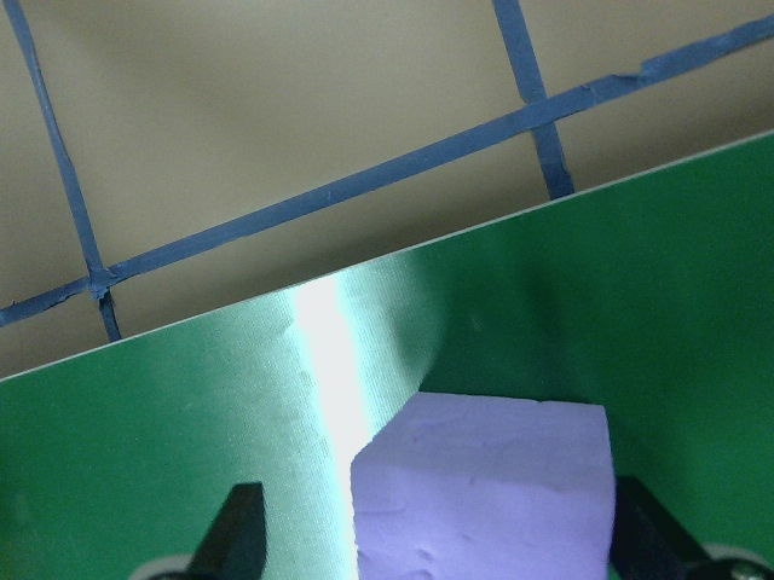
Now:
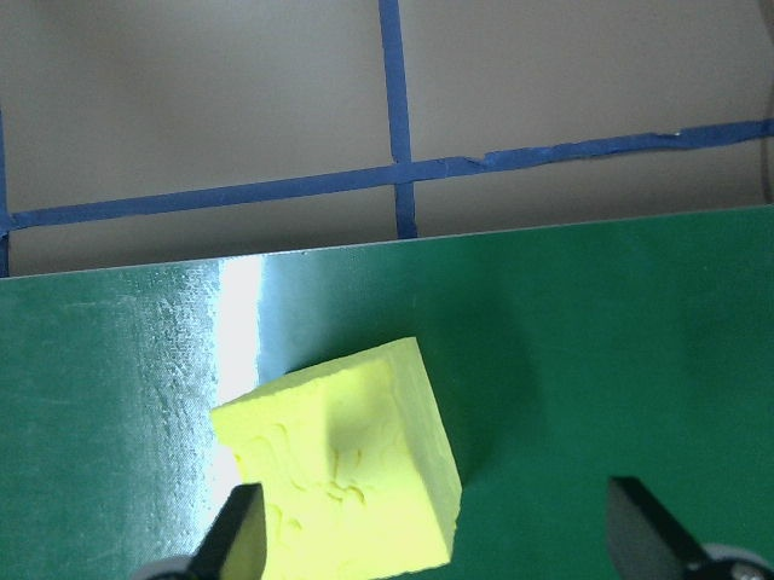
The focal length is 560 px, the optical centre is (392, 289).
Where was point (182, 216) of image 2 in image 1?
[289, 228]
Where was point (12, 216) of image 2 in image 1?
[109, 270]
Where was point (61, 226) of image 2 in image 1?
[161, 269]
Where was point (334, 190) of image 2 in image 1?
[459, 155]
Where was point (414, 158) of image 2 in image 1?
[550, 93]
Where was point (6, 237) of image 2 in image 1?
[108, 294]
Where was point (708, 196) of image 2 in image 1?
out of view
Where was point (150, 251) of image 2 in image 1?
[263, 275]
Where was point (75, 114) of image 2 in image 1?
[148, 143]
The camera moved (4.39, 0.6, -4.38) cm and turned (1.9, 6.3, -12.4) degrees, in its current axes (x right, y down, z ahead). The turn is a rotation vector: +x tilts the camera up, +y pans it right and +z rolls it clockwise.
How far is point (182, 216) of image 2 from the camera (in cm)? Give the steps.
Match in image 1: (289, 228)
Lens distortion: small
Corrected for the turn = (289, 228) rotated by (-1.9, -6.3, 12.4) degrees = (239, 217)
Disparity in x = 239 − 182 = 57 px
Pixels from centre = 239 − 392 = -153 px
Depth = (focal length × move right − pixels from centre × move ahead) ÷ disparity = (560 × 4.39 − (-153) × (-4.38)) ÷ 57 = (2458.4 − 670.14) ÷ 57 = 1788.26 ÷ 57 = 31.4 cm
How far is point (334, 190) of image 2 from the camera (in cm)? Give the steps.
Match in image 1: (459, 155)
Lens distortion: small
Corrected for the turn = (459, 155) rotated by (-1.9, -6.3, 12.4) degrees = (422, 186)
Disparity in x = 422 − 334 = 88 px
Pixels from centre = 422 − 392 = 30 px
Depth = (focal length × move right − pixels from centre × move ahead) ÷ disparity = (560 × 4.39 − 30 × (-4.38)) ÷ 88 = (2458.4 − (-131.4)) ÷ 88 = 2589.8 ÷ 88 = 29.4 cm
